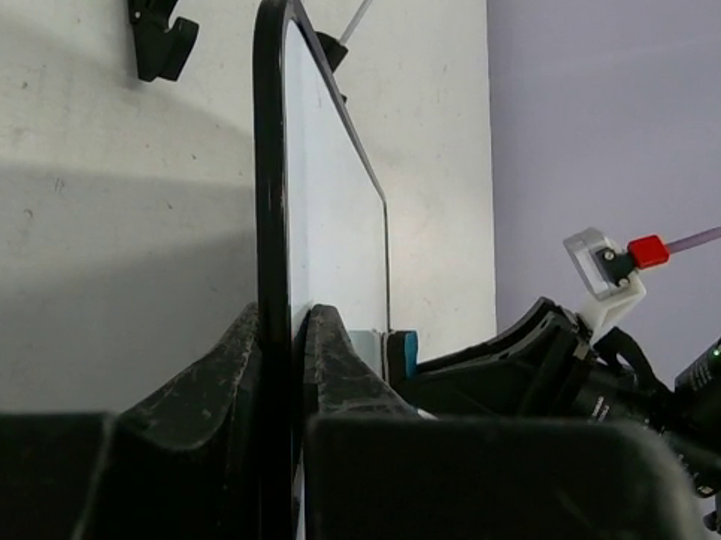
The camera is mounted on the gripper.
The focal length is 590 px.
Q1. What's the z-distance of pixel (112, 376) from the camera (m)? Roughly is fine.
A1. 0.28 meters.

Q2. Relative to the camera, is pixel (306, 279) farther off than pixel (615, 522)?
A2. Yes.

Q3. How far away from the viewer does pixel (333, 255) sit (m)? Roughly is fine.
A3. 0.18 meters.

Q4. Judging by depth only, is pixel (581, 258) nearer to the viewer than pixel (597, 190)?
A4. Yes.

